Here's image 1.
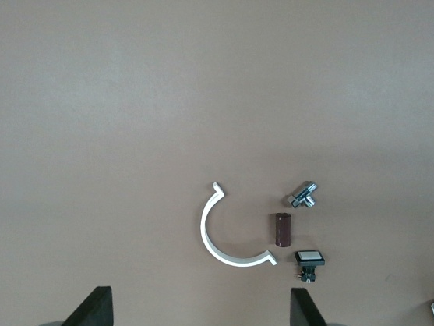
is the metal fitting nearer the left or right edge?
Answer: right
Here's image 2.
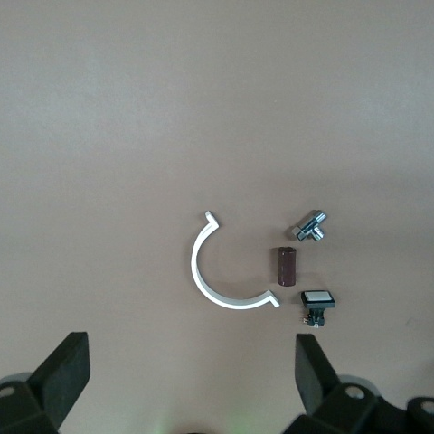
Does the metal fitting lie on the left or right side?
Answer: right
